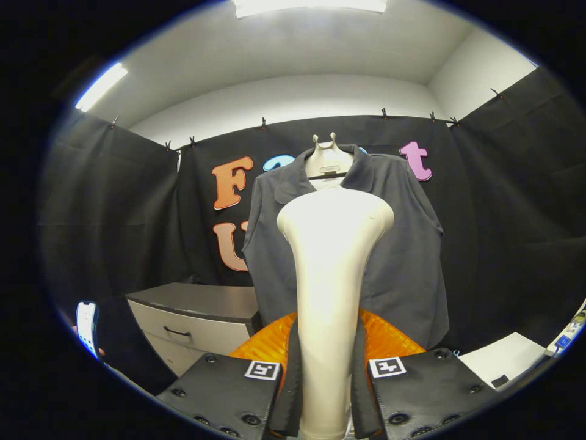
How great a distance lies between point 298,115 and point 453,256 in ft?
4.762

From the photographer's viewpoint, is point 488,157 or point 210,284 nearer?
point 488,157

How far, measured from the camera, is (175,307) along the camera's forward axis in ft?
1.526

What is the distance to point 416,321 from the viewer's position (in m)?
0.314

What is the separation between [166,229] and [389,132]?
157.3 cm

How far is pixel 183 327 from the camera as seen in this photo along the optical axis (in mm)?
438

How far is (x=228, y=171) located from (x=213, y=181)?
12.5cm

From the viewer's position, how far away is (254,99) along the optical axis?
1.376m

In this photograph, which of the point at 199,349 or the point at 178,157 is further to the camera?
the point at 178,157

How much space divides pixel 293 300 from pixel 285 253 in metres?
0.121

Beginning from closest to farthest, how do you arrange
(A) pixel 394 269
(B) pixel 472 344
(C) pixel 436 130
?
1. (A) pixel 394 269
2. (B) pixel 472 344
3. (C) pixel 436 130

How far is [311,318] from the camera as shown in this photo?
100mm

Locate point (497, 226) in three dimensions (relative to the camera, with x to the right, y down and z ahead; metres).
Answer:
(1.079, 0.023, 0.646)

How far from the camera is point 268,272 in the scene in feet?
1.372

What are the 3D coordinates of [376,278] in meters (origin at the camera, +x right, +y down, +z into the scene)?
(0.170, 0.138, 0.369)

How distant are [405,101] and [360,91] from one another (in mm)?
385

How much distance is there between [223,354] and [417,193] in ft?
2.225

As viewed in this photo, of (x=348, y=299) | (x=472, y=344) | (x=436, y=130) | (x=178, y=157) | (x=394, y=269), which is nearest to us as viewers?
(x=348, y=299)

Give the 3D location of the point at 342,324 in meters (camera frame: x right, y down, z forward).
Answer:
(0.025, 0.066, 0.093)

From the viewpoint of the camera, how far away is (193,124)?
1446 mm

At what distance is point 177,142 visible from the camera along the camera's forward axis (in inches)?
55.32

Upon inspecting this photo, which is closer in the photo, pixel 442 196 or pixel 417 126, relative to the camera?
pixel 442 196

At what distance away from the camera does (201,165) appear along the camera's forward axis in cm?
126.5
